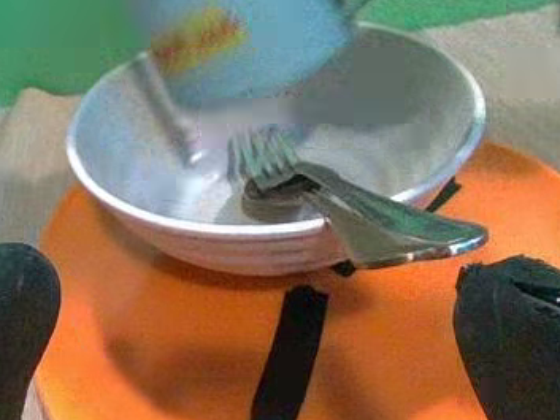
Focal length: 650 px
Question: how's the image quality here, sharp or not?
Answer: Soft and a bit blurry

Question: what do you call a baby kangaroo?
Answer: A baby kangaroo is called a joey.

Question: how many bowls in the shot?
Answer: One

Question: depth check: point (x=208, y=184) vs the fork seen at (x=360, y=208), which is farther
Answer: point (x=208, y=184)

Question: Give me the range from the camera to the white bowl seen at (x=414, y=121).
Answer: 27.2 cm

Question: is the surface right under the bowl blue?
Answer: No, it's orange.

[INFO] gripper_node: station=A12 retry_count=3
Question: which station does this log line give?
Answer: The station is A12.

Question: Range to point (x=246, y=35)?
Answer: 21.0 cm

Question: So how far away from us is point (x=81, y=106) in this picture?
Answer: 26.4 cm

